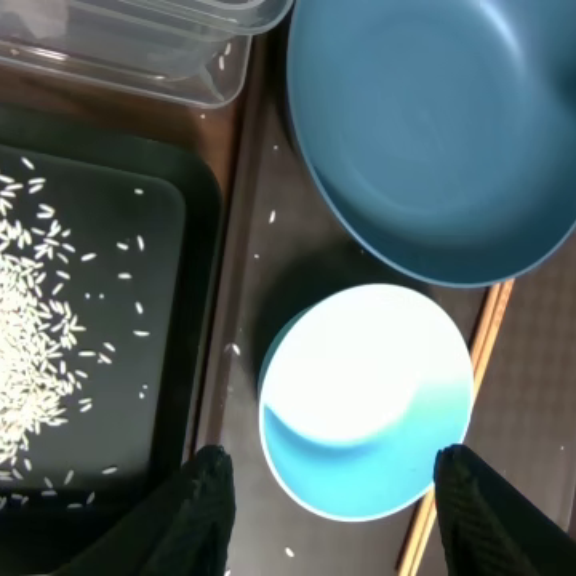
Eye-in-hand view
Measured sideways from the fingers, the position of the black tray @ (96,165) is 110 mm to the left.
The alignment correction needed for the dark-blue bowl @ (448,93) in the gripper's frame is 73 mm to the right and 40 mm up.
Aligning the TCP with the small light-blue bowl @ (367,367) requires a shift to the right.
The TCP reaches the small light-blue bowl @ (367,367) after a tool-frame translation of 22 mm to the right, 102 mm down and 181 mm forward.
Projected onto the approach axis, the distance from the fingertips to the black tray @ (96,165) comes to 174 mm.
